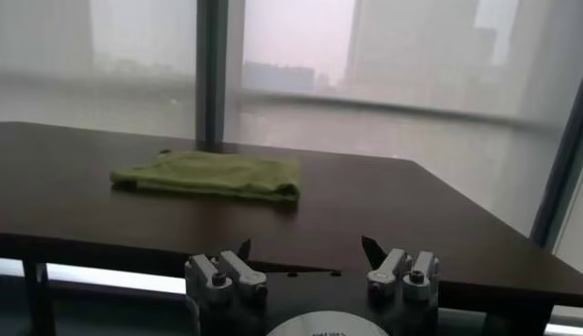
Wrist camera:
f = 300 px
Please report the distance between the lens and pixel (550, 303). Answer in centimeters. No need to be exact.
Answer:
31 centimeters.
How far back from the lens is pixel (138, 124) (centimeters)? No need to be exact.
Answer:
105 centimeters.
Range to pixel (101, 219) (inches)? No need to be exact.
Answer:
14 inches.
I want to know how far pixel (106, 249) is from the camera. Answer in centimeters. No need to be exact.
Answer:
30 centimeters.
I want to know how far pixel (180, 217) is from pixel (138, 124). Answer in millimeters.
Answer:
819 millimeters.
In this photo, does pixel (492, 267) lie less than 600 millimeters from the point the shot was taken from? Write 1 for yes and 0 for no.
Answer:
1
